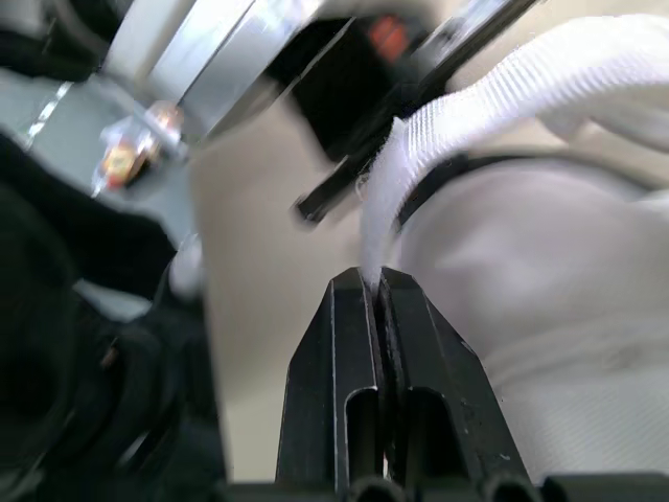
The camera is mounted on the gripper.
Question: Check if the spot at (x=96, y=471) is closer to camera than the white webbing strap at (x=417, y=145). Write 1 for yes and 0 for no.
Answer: 0

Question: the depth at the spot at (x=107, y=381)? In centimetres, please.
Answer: Looks like 25.5 centimetres.

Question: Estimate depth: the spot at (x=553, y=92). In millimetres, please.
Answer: 64 millimetres.

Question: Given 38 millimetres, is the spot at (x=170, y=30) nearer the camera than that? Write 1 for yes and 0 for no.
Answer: 0

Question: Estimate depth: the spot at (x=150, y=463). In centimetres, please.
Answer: About 27.0 centimetres from the camera.

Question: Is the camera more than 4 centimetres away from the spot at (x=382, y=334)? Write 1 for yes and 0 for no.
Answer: 1

